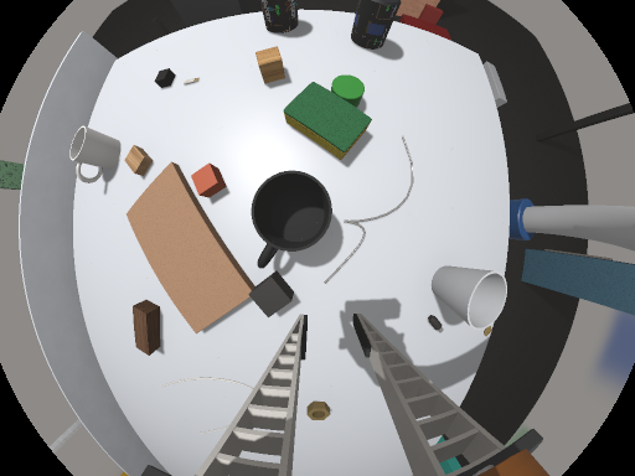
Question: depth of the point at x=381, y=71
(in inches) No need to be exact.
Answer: 11in

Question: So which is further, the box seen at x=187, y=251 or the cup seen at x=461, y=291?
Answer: The box

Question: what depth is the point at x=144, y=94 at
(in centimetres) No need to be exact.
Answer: 27cm

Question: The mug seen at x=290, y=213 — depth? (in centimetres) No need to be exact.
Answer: 29cm

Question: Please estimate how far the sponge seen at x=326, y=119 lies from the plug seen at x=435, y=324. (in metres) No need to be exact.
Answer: 0.36m

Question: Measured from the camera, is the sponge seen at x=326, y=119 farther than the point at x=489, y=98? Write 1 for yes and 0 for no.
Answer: 0

